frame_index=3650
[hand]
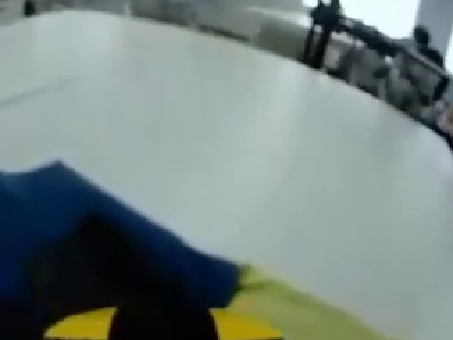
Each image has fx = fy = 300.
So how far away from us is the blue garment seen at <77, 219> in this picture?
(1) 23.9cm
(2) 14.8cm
2
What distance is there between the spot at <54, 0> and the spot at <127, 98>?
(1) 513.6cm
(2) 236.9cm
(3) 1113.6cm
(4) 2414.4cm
2
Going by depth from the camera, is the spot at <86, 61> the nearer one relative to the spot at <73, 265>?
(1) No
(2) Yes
1
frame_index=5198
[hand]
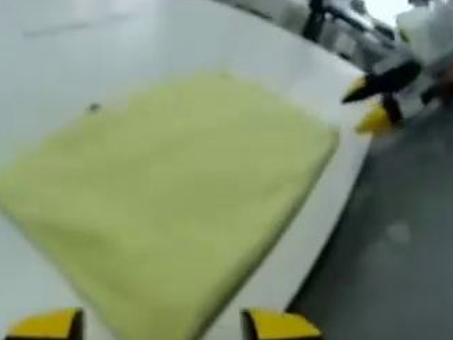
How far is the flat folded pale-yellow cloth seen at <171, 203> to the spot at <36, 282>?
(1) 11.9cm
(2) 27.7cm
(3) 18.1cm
1
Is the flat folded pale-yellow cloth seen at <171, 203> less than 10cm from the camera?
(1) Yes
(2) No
2
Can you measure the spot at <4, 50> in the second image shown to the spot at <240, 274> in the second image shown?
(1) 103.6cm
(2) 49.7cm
2
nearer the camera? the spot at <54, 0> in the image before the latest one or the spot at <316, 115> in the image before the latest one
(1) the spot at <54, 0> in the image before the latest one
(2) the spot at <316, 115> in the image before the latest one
2
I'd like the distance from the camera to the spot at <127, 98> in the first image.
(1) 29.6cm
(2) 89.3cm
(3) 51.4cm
1
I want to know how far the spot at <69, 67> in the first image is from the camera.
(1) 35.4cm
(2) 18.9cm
1
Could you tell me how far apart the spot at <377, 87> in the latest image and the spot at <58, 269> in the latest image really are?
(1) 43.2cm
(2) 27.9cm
1
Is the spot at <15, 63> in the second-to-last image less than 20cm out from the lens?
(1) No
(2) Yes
1
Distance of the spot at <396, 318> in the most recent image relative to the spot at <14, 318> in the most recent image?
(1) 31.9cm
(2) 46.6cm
1
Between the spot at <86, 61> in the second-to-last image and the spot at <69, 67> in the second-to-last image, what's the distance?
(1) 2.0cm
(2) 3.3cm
2
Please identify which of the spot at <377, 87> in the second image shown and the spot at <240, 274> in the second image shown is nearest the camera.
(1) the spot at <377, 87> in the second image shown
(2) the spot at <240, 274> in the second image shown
2
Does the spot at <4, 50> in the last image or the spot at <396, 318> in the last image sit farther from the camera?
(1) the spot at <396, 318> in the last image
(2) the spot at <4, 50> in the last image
2
